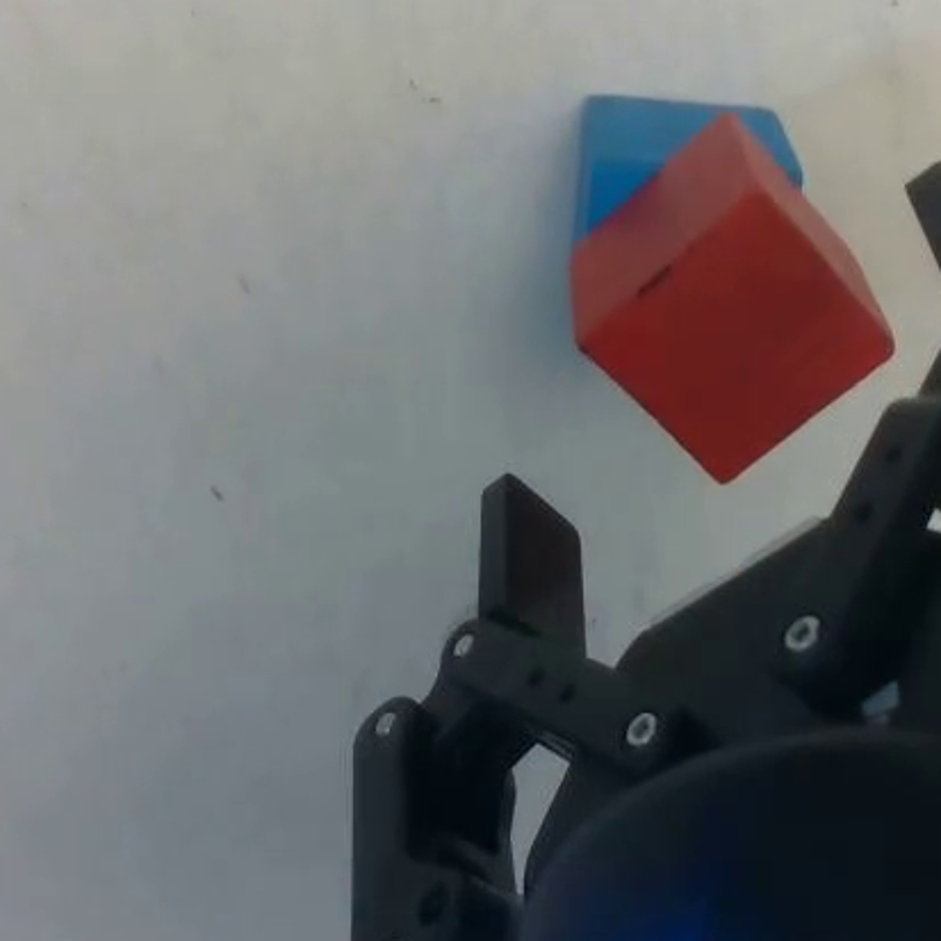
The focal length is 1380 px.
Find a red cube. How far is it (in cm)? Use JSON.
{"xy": [725, 304], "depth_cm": 28.2}
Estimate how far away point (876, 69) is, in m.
0.36
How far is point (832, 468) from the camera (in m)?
0.42
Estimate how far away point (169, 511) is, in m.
0.43
